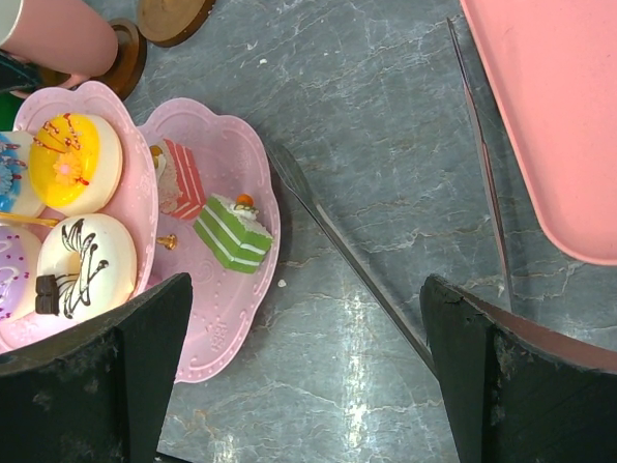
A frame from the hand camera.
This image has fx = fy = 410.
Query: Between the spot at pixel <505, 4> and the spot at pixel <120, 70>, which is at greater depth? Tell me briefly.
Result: It's the spot at pixel <120, 70>.
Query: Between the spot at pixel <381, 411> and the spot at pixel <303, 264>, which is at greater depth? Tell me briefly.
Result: It's the spot at pixel <303, 264>.
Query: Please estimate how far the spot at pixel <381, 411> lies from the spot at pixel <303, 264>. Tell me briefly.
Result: roughly 4.6 inches
